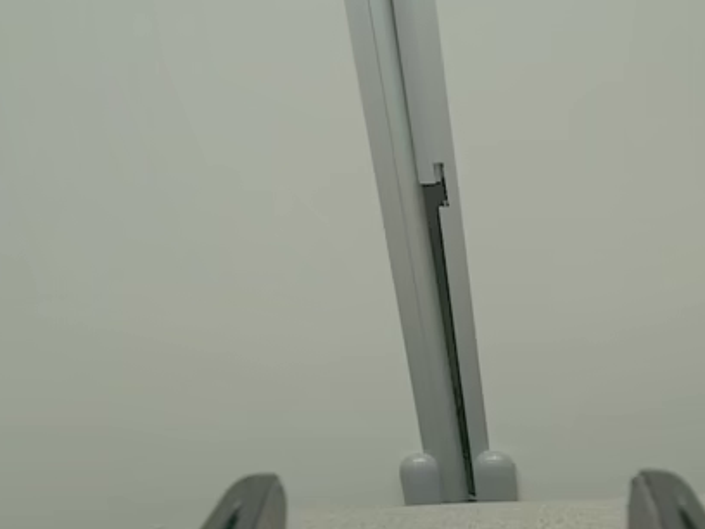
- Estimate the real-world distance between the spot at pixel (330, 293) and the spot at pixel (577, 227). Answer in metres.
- 0.224 metres.
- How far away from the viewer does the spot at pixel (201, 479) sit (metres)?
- 0.859 metres.
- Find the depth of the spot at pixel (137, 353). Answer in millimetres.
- 836 millimetres.
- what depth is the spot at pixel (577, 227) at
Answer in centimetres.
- 70.2 centimetres.
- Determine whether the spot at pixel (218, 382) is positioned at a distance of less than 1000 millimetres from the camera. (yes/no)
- Yes.
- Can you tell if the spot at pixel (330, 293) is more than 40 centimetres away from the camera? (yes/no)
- Yes.
